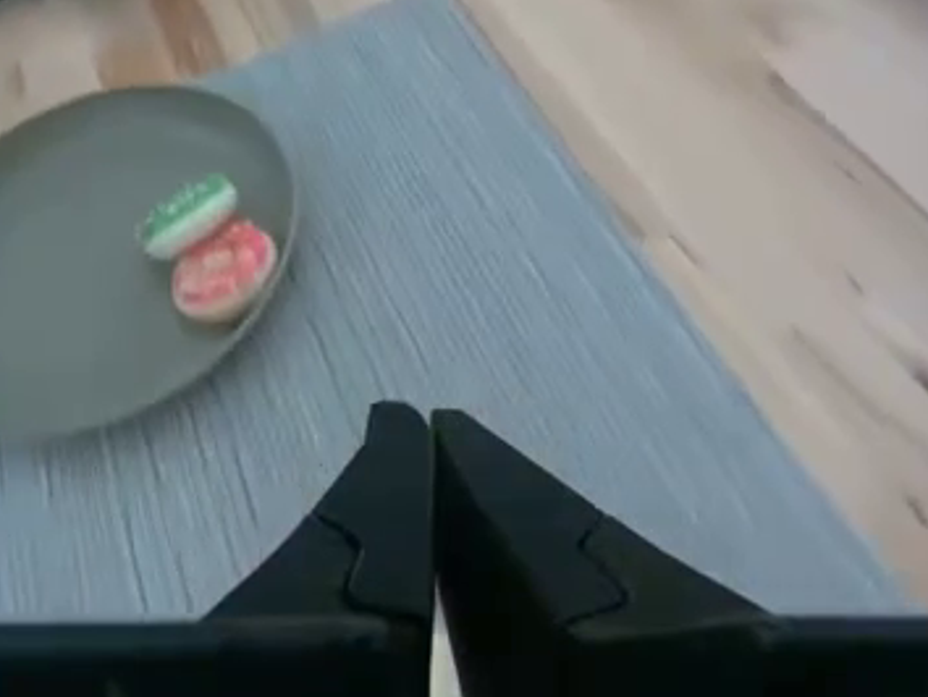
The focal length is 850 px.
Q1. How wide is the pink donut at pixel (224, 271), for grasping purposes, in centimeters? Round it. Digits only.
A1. 5

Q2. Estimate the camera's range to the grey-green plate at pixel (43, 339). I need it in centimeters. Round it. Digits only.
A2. 38

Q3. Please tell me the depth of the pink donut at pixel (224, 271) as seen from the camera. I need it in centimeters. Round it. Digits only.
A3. 36

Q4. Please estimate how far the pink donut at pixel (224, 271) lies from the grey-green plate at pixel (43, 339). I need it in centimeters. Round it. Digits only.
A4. 9

